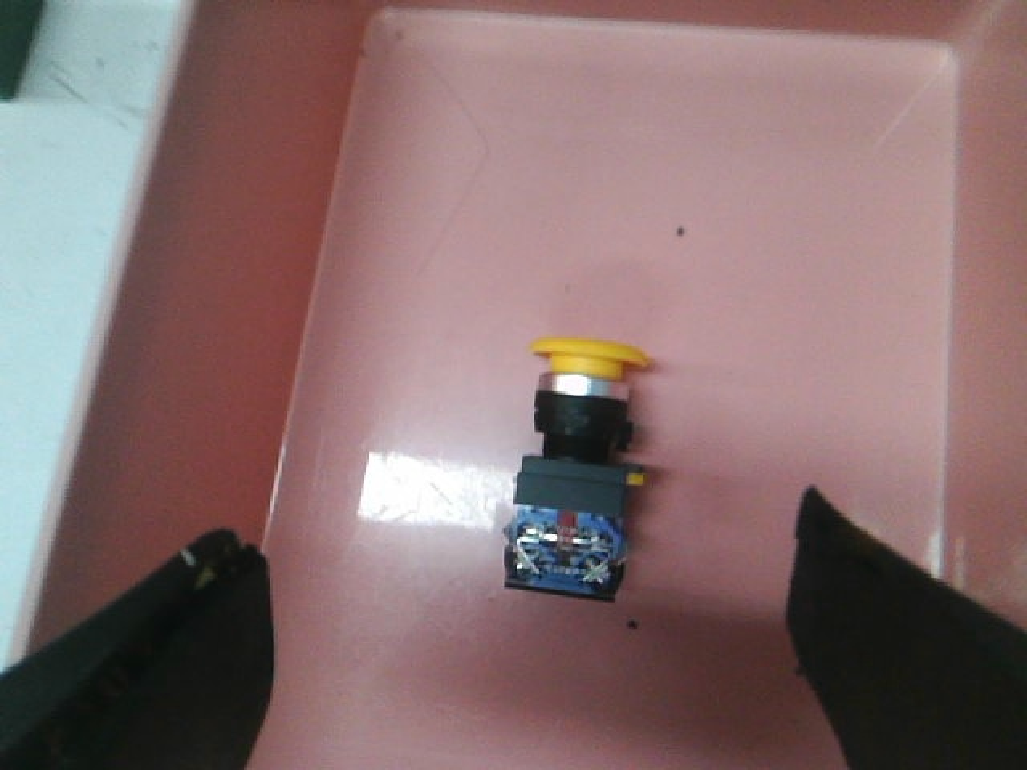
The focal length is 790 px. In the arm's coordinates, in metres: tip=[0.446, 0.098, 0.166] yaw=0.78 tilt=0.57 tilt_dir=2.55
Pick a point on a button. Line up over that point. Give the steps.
Button: at (578, 483)
Going straight down, the gripper lands at: (577, 553)
Gap right in the image ~ 0.001 m
Gap up in the image ~ 0.020 m
Image right, in the arm's axes = (cos(yaw), sin(yaw)) = (cos(0.78), sin(0.78)) = (0.711, 0.703)
Image up, in the arm's axes = (-sin(yaw), cos(yaw)) = (-0.703, 0.711)
Move = gap right * image right + gap up * image up = 0.001 * (0.711, 0.703) + 0.020 * (-0.703, 0.711) = (-0.013, 0.015) m
New position = tip + move = (0.446, 0.098) + (-0.013, 0.015) = (0.433, 0.113) m
Length of the move = sqrt((-0.013)**2 + 0.015**2) = 0.01985 m
Lined up already (within 0.02 m)? 0.01985 < 0.02, so yes
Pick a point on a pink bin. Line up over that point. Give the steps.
Pink bin: at (722, 210)
Going straight down, the gripper lands at: (577, 553)
Gap right in the image ~ 0.052 m
Gap up in the image ~ 0.112 m
Image right, in the arm's axes = (cos(yaw), sin(yaw)) = (cos(0.78), sin(0.78)) = (0.711, 0.703)
Image up, in the arm's axes = (-sin(yaw), cos(yaw)) = (-0.703, 0.711)
Move = gap right * image right + gap up * image up = 0.052 * (0.711, 0.703) + 0.112 * (-0.703, 0.711) = (-0.042, 0.116) m
New position = tip + move = (0.446, 0.098) + (-0.042, 0.116) = (0.404, 0.214) m
Length of the move = sqrt((-0.042)**2 + 0.116**2) = 0.123 m
Lined up already (within 0.02 m)? 0.123 >= 0.02, so no
